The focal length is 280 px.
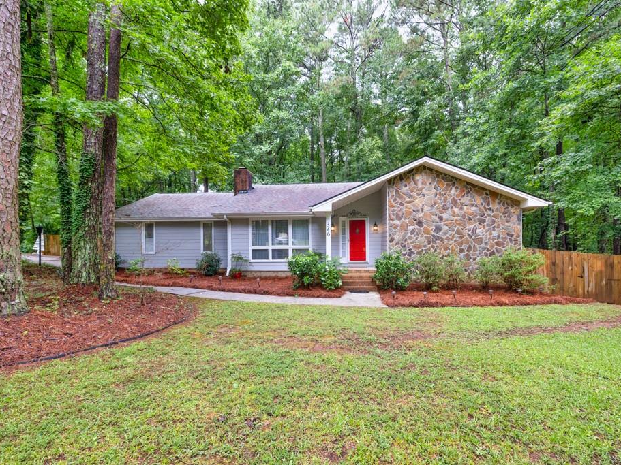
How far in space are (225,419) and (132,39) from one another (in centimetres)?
824

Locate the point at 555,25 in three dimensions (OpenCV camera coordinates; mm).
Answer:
(9366, -7924, 10689)

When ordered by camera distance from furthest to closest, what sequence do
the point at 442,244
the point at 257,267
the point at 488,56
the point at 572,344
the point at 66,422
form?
the point at 488,56 > the point at 257,267 > the point at 442,244 > the point at 572,344 > the point at 66,422

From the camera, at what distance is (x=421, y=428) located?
95.9 inches

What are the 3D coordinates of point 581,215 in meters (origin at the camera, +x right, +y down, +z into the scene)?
(12.92, -0.81, 13.31)

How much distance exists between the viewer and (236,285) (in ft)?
32.1

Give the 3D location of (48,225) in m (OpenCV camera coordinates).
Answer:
(-21.01, -0.54, 23.09)

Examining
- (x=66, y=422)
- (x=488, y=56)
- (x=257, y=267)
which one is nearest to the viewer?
(x=66, y=422)

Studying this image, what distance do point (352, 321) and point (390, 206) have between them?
204 inches

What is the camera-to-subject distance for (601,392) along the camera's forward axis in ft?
9.83

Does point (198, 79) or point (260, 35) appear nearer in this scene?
point (198, 79)

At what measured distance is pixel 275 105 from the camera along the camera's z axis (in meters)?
20.8

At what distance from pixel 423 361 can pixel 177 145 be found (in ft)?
28.9

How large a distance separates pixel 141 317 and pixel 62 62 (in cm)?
997

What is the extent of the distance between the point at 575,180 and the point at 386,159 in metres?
11.8

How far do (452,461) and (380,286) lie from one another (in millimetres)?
7067

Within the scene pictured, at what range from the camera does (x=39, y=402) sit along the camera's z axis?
280 cm

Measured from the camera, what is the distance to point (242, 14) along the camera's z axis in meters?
7.93

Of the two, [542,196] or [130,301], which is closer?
[130,301]

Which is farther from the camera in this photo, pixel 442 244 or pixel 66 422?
pixel 442 244

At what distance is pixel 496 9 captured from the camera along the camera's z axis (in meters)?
10.9

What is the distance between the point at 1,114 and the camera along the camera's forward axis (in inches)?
182

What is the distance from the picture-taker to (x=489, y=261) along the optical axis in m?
8.62
